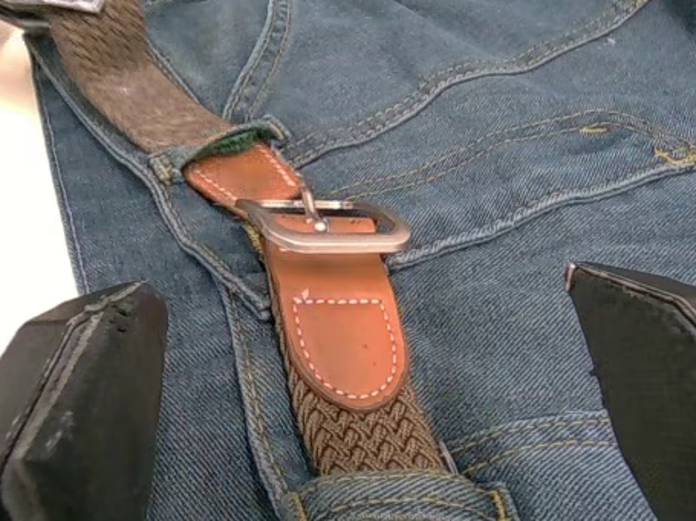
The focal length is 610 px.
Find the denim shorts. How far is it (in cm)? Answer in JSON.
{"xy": [565, 90], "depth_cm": 23.9}
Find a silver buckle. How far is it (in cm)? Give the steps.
Pixel: (390, 236)
Opposite edges: (250, 220), (401, 220)
Apparent size = 401 − 250 = 151 px
Physical size ≈ 4.3 cm
Distance = focal length × physical size / apparent size = 610 × 4.3 / 151 = 17.4 cm
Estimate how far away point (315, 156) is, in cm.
21.5
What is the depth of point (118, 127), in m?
0.217
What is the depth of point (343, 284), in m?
0.160
